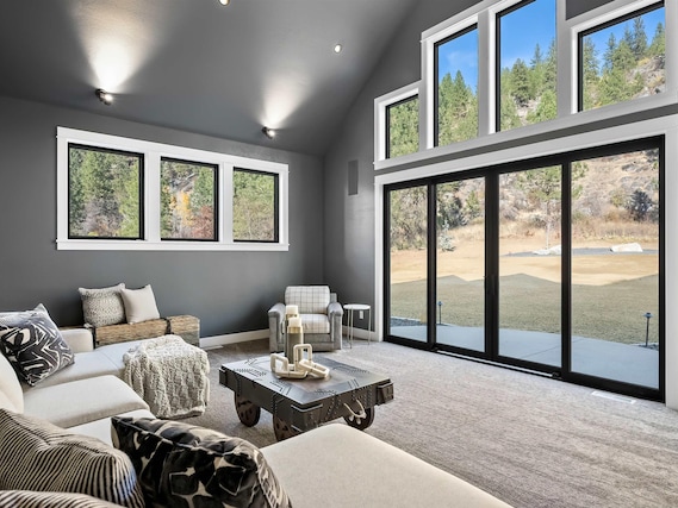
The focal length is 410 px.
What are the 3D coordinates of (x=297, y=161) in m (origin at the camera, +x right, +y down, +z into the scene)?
(-0.68, -1.52, 6.70)

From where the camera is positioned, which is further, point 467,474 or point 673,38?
point 673,38

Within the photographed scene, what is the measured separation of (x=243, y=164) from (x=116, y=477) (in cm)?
560

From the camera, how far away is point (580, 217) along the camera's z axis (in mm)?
3964

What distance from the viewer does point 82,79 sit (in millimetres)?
4498

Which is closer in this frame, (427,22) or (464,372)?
(464,372)

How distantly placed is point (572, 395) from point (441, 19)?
4.67 meters

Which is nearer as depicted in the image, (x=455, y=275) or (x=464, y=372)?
(x=464, y=372)

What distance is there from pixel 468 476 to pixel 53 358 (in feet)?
8.90

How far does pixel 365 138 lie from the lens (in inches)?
246

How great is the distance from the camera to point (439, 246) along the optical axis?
17.5ft

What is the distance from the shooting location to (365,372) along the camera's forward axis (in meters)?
2.95

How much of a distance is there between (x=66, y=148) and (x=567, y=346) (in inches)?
229

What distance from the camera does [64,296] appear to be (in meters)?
4.70

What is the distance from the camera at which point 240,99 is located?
5.48 meters

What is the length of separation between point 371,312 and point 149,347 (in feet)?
11.0

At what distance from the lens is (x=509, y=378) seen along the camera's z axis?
13.4 ft

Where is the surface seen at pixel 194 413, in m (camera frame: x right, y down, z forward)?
(-1.12, 1.24, 3.21)

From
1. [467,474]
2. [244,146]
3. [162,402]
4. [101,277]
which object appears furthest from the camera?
[244,146]

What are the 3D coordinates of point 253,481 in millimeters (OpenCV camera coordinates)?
(-184, 491, 886)

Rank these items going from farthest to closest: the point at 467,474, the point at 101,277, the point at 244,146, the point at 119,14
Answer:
the point at 244,146 > the point at 101,277 > the point at 119,14 > the point at 467,474

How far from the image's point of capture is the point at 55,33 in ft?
13.3

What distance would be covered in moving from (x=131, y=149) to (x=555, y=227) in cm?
505
